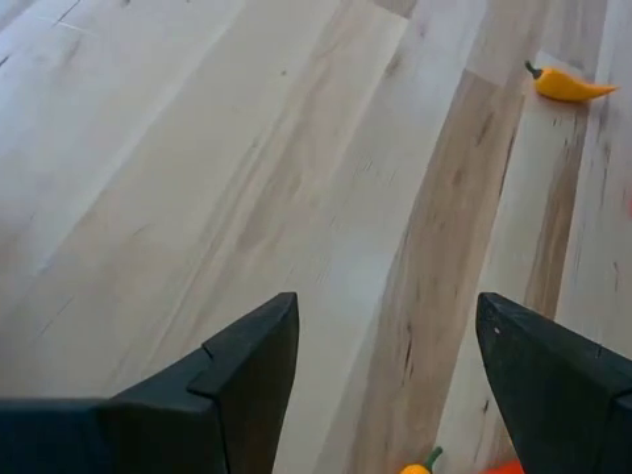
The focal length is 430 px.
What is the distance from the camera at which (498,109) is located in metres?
0.252

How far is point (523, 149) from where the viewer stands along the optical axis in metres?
0.243

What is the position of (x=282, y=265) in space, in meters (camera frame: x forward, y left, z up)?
(0.197, 0.015, -0.013)

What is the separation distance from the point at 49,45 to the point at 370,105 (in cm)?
16.6

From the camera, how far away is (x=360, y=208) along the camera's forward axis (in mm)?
213

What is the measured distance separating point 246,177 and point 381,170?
69 millimetres

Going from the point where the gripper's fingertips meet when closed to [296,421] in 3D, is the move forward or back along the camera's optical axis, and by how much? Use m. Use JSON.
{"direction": "forward", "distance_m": 0.065}

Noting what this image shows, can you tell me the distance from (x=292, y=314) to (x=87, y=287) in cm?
12.4

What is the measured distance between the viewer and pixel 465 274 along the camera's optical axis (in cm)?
20.7

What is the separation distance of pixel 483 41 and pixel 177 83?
0.639ft

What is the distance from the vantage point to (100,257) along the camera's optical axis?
0.617ft

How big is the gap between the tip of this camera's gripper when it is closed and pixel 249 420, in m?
0.050

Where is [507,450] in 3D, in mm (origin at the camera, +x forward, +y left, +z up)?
(178, -84, -94)

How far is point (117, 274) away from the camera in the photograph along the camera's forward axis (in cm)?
18.6

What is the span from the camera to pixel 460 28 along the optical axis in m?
0.274

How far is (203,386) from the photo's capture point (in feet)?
0.203

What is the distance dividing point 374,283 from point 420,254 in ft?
0.095

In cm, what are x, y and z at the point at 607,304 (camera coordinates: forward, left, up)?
(21.1, -15.5, -3.6)

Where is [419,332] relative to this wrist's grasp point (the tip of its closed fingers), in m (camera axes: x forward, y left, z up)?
(0.086, -0.028, -0.024)

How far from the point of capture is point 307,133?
22.6 cm

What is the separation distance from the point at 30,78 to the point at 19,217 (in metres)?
0.074

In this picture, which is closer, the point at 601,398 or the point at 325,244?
the point at 601,398

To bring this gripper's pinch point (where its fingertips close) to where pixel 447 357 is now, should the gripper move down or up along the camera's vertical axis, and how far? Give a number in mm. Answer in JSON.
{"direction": "down", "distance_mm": 35}

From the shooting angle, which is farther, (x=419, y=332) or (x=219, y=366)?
(x=419, y=332)

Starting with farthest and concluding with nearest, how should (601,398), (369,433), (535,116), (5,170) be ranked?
(535,116)
(5,170)
(369,433)
(601,398)

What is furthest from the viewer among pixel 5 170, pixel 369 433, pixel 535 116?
pixel 535 116

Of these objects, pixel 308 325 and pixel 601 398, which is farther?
pixel 308 325
